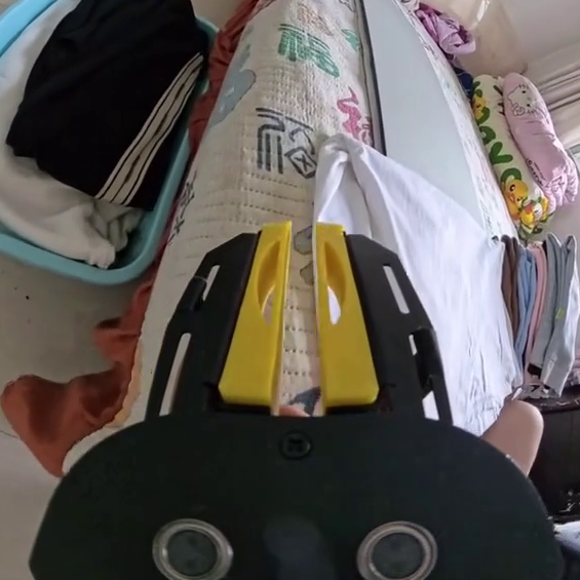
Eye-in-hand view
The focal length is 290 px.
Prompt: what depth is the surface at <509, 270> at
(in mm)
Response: 665 mm

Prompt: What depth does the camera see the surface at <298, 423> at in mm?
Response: 58 mm

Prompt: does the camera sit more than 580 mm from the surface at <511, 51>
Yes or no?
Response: yes

